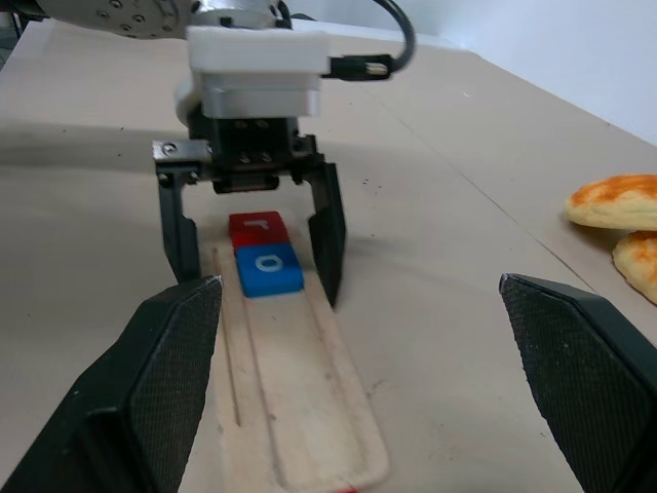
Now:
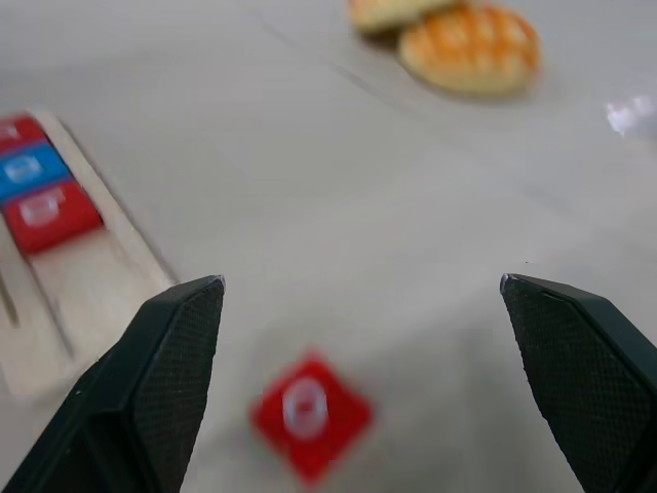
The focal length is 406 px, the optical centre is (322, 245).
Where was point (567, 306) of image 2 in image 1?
on the gripper
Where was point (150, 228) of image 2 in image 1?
[392, 361]
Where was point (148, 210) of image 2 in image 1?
[388, 341]
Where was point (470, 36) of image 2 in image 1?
out of view
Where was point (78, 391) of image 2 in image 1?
on the gripper
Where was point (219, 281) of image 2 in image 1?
on the gripper
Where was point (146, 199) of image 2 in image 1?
[385, 329]
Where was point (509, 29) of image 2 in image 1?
out of view
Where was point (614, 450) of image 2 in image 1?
on the gripper
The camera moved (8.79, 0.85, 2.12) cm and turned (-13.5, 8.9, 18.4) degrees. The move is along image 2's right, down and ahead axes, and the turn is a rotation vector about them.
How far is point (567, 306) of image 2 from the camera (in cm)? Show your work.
In image 1: it moves with the camera, so can't triangulate
Estimated depth ≈ 7.5 cm
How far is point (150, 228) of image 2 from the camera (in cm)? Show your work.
In image 1: (392, 361)
Lens distortion: small
With the camera's turn undone = (392, 361) rotated by (13.5, -8.9, -18.4) degrees = (344, 246)
Parallax in x = 344 - 150 = 194 px
Pixels from centre = 344 - 322 = 22 px
Depth = (focal length × move right - pixels from centre × move ahead) / parallax = (406 × 8.79 - 22 × 2.12) / 194 = (3568.74 - 46.64) / 194 = 3522.1 / 194 = 18.2 cm
